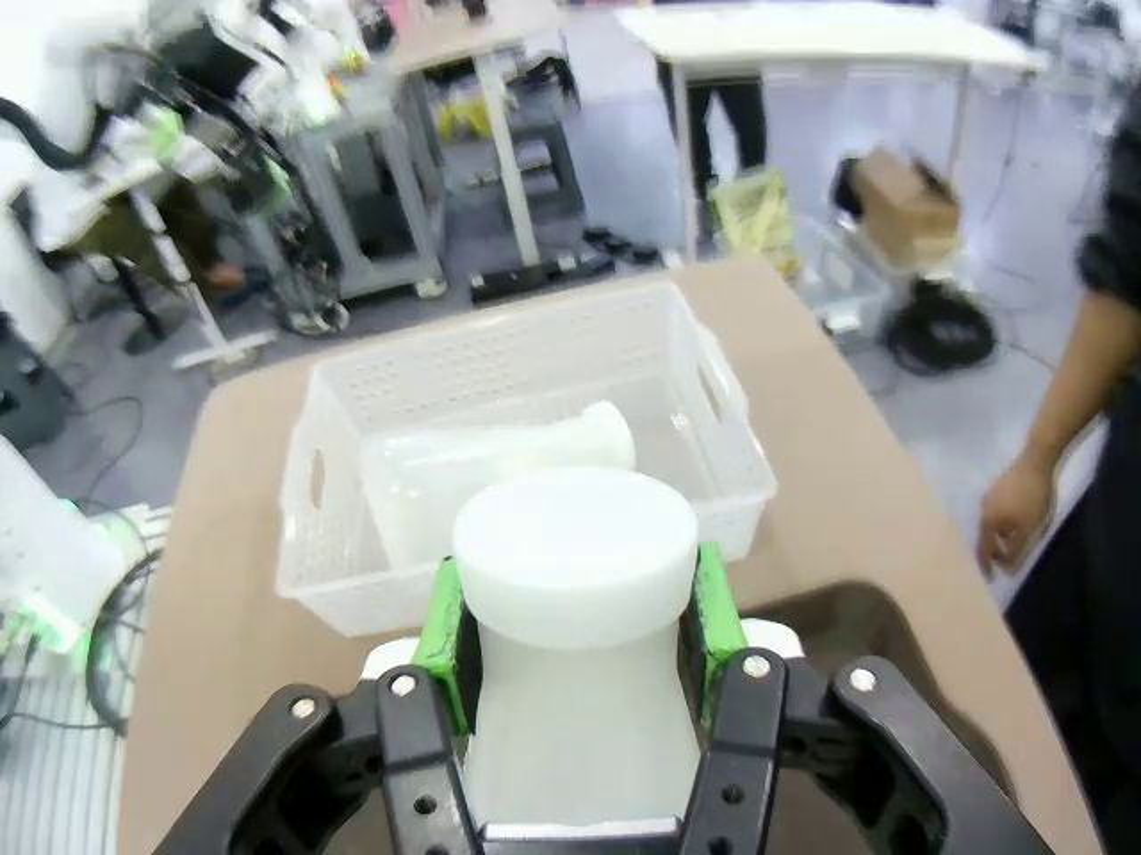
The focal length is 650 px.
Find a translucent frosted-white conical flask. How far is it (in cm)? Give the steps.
Pixel: (576, 556)
Opposite edges: (482, 646), (675, 644)
Size in the image = sqrt((675 - 482)^2 + (646 - 644)^2) = 193 px
Physical size ≈ 3.8 cm
Distance from the camera = focal length * physical size / size in the image = 650 * 3.8 / 193 = 12.8 cm
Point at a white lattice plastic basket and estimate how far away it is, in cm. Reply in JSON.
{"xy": [525, 364], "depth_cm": 55.3}
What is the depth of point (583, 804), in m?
0.117
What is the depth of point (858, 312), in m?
1.659
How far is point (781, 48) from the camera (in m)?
1.361
